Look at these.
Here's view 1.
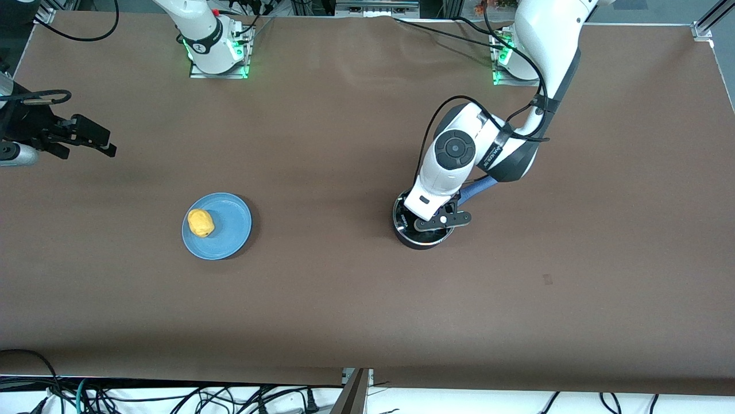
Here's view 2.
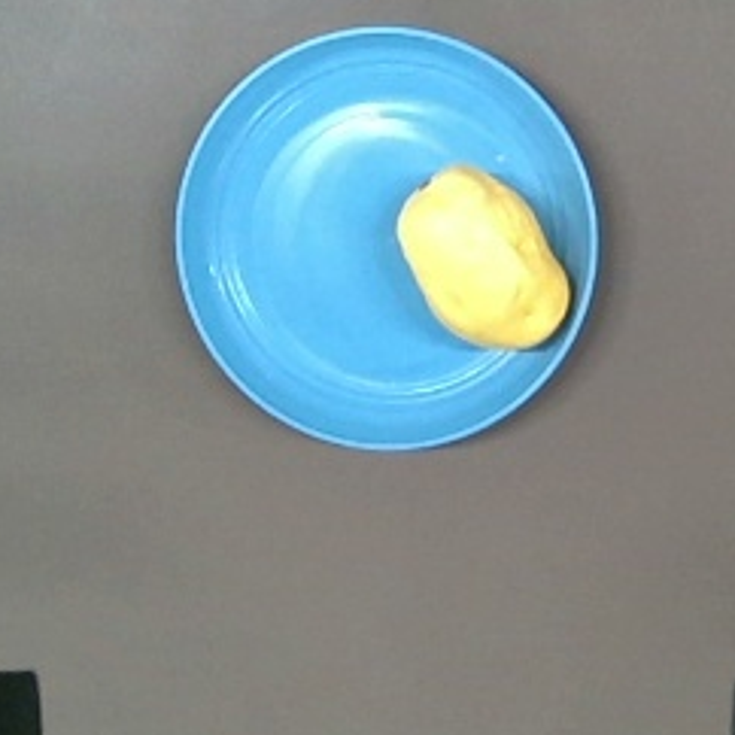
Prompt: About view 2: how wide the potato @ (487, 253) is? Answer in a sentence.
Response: Edge to edge, the potato @ (487, 253) spans 61 mm.

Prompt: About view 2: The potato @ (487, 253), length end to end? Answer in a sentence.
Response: Physically, the potato @ (487, 253) is about 88 mm in length.

